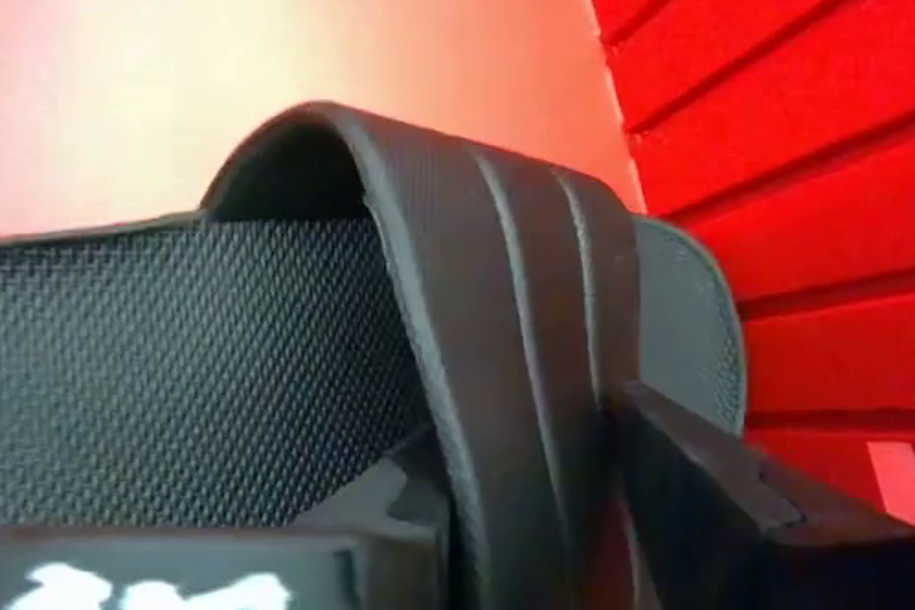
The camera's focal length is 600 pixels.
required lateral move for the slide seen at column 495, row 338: left
